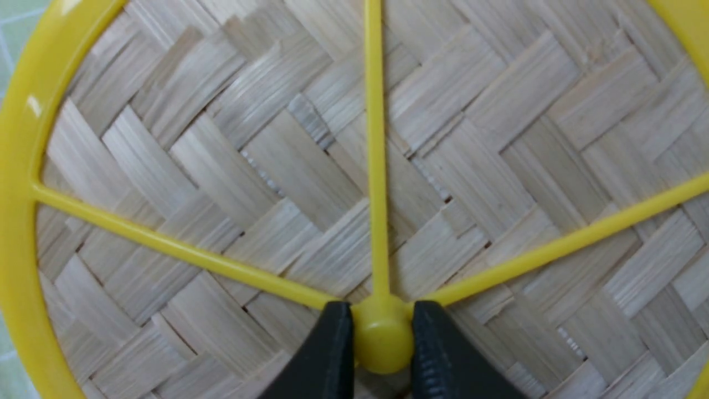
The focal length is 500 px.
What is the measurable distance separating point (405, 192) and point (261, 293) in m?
0.044

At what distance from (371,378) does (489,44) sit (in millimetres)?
86

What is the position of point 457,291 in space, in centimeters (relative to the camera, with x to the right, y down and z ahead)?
(2.2, 2.0, 12.2)

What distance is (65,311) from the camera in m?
0.130

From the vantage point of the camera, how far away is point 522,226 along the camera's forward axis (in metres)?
0.123

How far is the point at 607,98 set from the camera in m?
0.120

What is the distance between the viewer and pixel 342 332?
98 millimetres

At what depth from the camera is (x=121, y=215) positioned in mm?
126

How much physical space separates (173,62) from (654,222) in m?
0.123

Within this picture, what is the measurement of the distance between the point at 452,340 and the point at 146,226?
8.0 cm

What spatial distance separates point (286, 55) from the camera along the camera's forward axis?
0.121 metres

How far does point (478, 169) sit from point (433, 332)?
43 mm

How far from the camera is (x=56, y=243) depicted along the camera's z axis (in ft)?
0.421

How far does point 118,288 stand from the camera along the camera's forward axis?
12.9cm

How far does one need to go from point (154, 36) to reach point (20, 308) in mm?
76

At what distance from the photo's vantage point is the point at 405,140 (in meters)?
0.121

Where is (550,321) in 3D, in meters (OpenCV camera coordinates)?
(0.046, 0.028, 0.125)

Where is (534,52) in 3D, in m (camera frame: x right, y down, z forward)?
(0.040, -0.037, 0.119)
